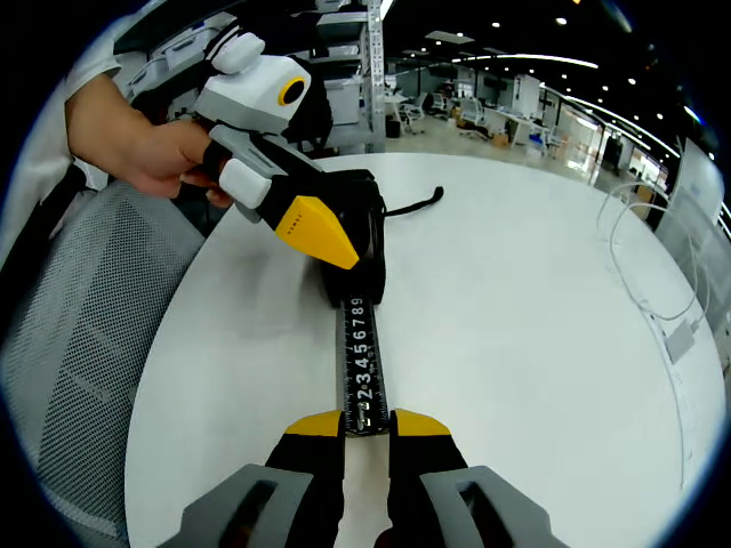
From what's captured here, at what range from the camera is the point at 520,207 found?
297mm

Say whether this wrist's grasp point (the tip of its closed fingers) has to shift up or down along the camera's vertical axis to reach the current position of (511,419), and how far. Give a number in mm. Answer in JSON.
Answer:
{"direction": "down", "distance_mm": 21}

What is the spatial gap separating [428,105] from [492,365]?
5.71 m

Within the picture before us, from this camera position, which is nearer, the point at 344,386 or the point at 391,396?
the point at 344,386

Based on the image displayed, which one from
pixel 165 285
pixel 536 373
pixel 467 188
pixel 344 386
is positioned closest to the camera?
pixel 344 386

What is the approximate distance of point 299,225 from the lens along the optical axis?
4.93 inches

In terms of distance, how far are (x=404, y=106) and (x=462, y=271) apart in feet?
16.70

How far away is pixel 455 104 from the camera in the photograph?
12.223ft

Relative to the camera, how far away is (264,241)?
26.3 centimetres

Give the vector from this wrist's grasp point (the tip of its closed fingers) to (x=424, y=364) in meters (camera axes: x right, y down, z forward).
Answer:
(0.034, -0.011, 0.029)

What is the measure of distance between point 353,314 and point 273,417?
0.286 ft

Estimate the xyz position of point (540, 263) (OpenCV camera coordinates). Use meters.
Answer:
(0.186, -0.029, 0.212)

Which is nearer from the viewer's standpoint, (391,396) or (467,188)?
(391,396)

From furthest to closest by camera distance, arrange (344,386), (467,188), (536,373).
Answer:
(467,188), (536,373), (344,386)

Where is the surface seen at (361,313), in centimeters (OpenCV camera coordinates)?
(-0.4, 1.6, 16.1)

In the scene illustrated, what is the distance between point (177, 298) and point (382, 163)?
1.334 feet

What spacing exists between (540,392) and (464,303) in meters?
0.10

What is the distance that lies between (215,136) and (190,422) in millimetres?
196

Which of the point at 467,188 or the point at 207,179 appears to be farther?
the point at 467,188

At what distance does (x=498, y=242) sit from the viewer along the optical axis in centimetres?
23.7

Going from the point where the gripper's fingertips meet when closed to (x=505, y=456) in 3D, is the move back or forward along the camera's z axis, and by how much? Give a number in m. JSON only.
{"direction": "back", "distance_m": 0.022}

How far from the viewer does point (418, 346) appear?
0.17 meters

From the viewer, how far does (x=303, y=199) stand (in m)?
0.12

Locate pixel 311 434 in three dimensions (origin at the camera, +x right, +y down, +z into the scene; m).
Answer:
(-0.021, 0.055, 0.078)

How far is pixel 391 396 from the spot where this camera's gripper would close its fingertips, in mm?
19

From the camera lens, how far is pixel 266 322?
7.24 inches

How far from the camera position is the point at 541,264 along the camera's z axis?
21.1 cm
